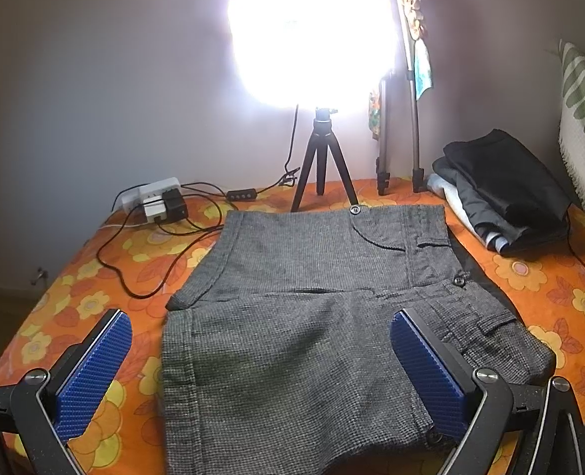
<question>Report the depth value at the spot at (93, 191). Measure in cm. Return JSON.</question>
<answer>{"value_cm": 70.4}</answer>
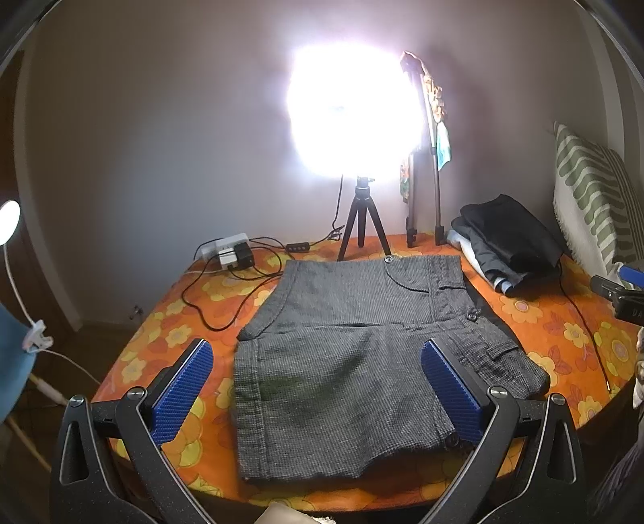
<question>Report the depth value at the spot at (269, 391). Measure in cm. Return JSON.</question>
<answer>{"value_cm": 26.3}</answer>
